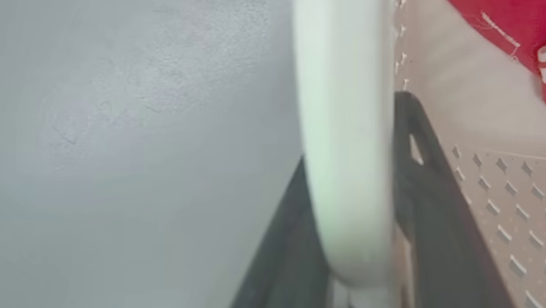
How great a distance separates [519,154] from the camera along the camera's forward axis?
0.223 metres

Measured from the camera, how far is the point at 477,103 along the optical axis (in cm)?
22.0

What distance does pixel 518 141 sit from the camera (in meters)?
0.222

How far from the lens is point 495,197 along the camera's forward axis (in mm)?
200

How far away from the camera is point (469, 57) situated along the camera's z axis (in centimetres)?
21.2

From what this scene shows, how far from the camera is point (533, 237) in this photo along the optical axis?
17.9cm

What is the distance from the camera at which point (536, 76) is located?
0.208 meters

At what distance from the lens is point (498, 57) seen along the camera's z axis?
21.0 cm
